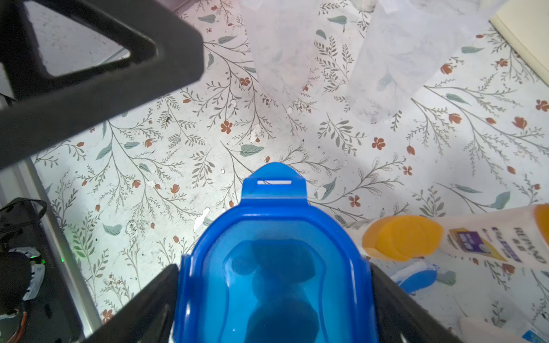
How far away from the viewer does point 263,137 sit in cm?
26.9

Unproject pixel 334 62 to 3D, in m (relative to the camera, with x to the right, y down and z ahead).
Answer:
(0.096, -0.150, 0.294)

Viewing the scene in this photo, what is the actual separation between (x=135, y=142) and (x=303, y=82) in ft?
0.849

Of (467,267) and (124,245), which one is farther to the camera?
(124,245)

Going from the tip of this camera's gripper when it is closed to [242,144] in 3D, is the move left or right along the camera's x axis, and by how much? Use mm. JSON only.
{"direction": "left", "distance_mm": 43}

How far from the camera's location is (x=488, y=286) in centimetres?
19.8

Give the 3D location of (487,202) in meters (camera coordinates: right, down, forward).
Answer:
(0.248, 0.037, 0.220)

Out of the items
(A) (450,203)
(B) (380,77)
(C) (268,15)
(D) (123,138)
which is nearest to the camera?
(C) (268,15)

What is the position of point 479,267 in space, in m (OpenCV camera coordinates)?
(0.221, 0.099, 0.203)

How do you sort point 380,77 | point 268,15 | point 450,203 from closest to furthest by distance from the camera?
point 268,15 < point 380,77 < point 450,203

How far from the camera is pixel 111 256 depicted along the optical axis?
0.240 metres

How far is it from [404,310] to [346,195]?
0.175 metres

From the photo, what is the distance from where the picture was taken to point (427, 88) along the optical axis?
0.878ft

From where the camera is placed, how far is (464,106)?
255 millimetres

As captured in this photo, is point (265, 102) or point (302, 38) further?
point (265, 102)

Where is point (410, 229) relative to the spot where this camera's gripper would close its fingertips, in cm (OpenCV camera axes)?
(8.0, -1.7, 1.7)

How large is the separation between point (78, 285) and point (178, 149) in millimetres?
192

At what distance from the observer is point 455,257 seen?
0.208 meters

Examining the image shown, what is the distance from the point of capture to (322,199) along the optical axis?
9.36 inches

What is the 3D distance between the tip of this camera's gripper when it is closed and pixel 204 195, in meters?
0.181

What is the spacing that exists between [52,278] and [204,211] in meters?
0.192

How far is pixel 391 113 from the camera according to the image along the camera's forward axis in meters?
0.245

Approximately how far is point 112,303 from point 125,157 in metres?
0.175

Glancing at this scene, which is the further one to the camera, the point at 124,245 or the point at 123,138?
the point at 123,138

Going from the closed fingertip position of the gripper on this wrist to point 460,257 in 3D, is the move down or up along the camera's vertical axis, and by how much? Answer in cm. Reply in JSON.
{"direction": "down", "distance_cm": 4.1}

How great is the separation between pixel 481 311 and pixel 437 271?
48 millimetres

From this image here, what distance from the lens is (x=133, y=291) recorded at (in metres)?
0.226
